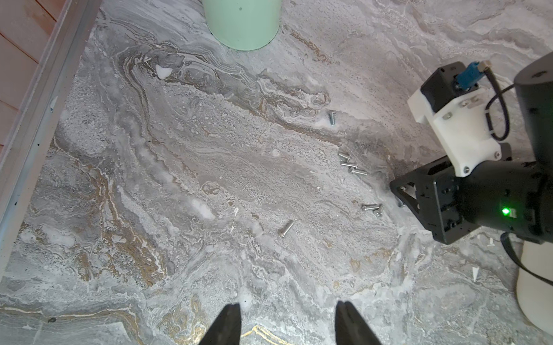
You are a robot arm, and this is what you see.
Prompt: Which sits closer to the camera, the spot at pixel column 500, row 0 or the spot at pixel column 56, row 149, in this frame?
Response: The spot at pixel column 56, row 149

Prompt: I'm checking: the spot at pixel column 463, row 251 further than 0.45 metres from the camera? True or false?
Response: False

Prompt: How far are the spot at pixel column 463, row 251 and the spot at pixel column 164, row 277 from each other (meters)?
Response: 0.380 metres

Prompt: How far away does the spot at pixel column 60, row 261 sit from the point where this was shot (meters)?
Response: 0.259 metres

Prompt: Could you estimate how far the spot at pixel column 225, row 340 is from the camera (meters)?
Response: 0.072 metres

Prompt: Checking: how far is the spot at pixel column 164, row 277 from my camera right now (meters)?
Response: 0.262 metres

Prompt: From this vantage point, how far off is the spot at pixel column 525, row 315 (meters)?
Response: 0.270 metres

